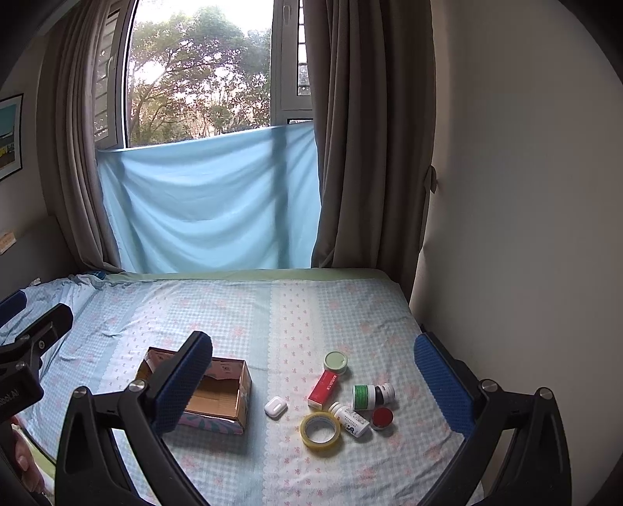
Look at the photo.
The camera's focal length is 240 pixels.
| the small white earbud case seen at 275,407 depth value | 52.4 centimeters. |
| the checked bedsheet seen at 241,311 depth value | 82.9 centimeters. |
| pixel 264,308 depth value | 84.3 centimeters. |
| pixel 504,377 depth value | 45.4 centimeters. |
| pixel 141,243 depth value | 114.7 centimeters. |
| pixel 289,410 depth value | 53.2 centimeters. |
